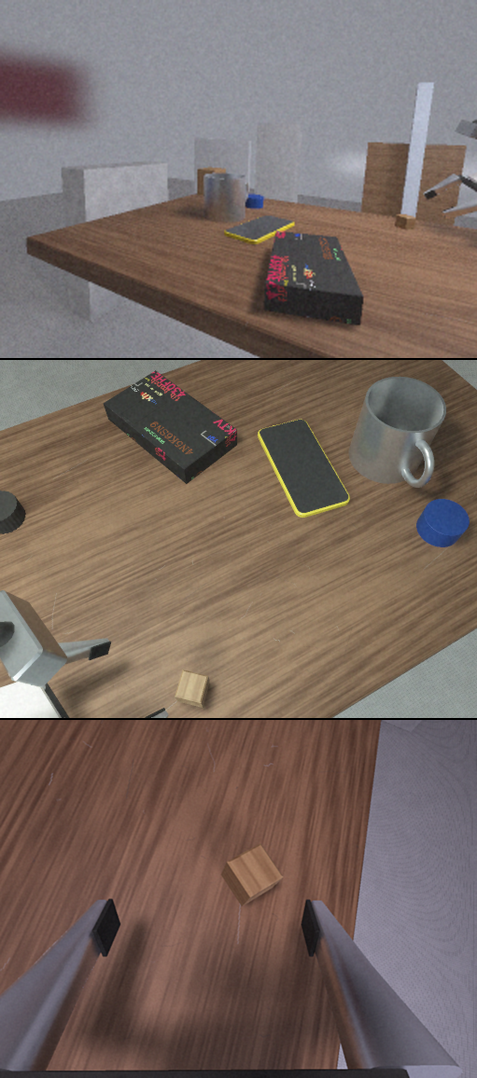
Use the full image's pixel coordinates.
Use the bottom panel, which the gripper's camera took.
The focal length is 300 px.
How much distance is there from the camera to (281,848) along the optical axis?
21.3 centimetres

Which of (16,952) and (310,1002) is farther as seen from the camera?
(310,1002)

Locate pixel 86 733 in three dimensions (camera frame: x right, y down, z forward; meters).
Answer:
(-0.104, -0.112, 0.204)

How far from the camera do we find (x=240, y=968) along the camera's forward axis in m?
0.185

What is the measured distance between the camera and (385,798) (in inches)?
52.27

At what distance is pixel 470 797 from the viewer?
1.442m

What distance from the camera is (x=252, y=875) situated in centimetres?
17.5

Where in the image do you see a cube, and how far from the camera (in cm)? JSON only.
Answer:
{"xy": [251, 874], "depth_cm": 17.5}

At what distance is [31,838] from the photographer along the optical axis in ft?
0.588

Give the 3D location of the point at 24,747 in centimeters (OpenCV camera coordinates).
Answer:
(-13.7, -9.7, 19.3)

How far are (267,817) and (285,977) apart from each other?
0.112 metres

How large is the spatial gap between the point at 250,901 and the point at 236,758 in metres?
0.111

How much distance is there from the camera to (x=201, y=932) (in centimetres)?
18.6

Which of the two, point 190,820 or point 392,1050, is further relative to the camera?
point 190,820

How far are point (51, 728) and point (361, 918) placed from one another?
1.132 m

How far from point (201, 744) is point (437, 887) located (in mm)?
1353

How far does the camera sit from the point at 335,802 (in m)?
0.234

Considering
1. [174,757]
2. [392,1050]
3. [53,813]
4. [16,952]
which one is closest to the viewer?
[392,1050]
